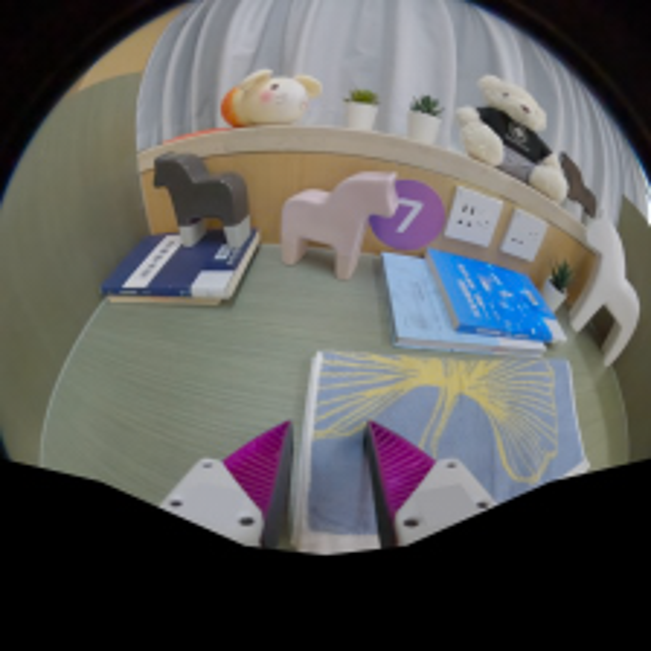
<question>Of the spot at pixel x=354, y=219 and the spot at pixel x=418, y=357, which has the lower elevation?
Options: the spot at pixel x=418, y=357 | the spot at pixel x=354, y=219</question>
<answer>the spot at pixel x=418, y=357</answer>
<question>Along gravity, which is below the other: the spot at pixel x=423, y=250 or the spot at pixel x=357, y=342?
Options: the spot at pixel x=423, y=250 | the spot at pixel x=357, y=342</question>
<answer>the spot at pixel x=357, y=342</answer>
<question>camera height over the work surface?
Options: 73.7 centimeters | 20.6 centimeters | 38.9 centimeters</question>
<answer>20.6 centimeters</answer>
